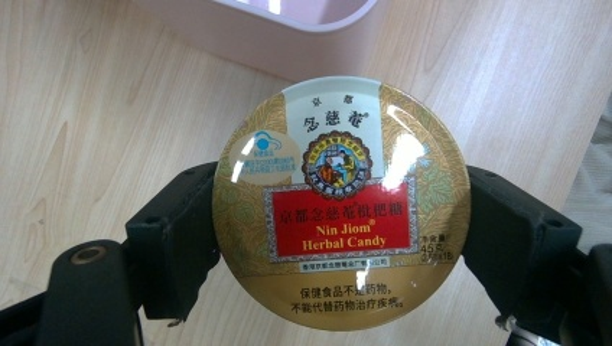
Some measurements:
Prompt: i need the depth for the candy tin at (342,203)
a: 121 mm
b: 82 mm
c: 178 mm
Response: b

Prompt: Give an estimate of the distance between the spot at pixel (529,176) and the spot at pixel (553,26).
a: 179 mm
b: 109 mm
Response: b

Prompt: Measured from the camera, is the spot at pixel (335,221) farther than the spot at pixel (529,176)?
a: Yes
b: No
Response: b

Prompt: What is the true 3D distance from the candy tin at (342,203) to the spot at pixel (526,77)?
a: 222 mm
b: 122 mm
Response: a

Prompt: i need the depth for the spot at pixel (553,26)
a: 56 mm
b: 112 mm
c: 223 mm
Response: c

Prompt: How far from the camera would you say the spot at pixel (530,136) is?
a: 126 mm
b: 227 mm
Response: b

